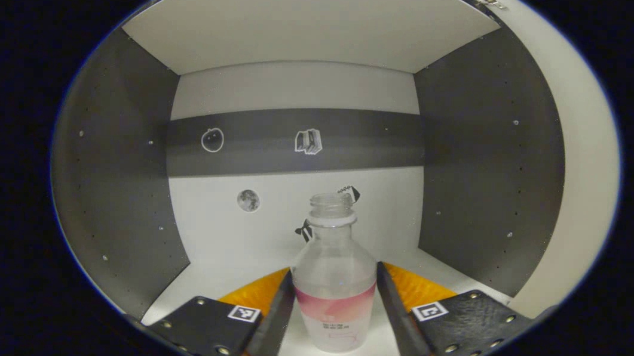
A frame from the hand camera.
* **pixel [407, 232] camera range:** 14.2 inches.
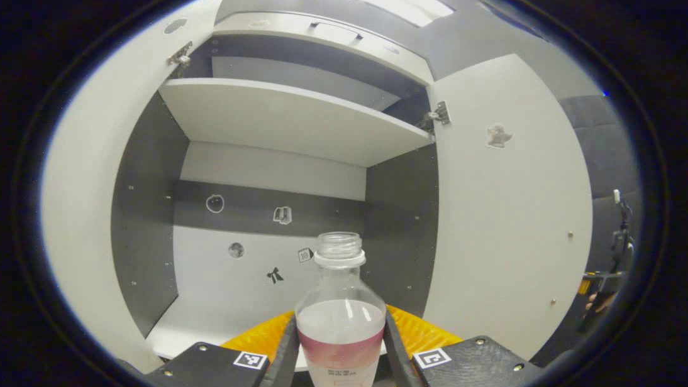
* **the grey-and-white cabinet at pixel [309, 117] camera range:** 13.2 inches.
